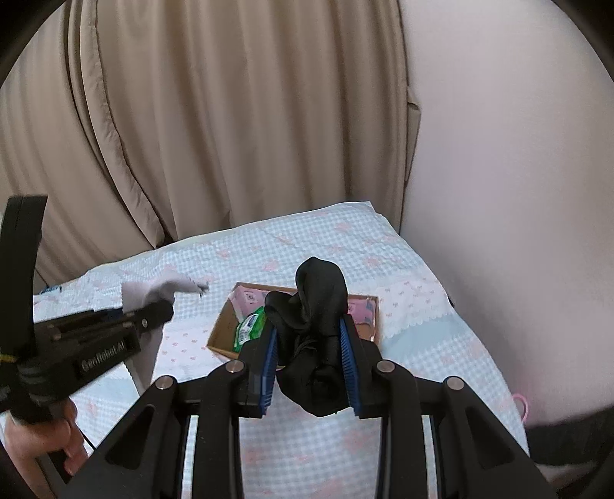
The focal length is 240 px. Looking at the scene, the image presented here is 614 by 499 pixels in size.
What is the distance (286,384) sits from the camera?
113 mm

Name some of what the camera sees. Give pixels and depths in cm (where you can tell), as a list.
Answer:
- grey cloth (169,288)
- bunched black sock (319,303): 12.2 cm

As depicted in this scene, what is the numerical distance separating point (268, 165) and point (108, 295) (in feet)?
2.615

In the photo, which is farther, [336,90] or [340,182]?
[340,182]

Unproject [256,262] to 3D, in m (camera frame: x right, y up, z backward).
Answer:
(-0.146, 0.000, -0.693)

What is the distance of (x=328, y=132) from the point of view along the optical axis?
0.748 meters

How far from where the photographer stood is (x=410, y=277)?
0.596 metres

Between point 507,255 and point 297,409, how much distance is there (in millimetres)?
610

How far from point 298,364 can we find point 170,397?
0.225 feet

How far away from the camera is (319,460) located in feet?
0.999

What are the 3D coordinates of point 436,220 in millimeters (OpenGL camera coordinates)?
(454, 149, -727)

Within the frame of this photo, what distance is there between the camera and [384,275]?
0.616m

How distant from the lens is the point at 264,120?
680mm

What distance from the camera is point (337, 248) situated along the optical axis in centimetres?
70.4

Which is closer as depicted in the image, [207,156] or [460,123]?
[460,123]

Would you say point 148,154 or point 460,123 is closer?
point 460,123

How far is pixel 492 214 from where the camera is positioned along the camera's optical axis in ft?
1.517

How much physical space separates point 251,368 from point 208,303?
1.934 ft
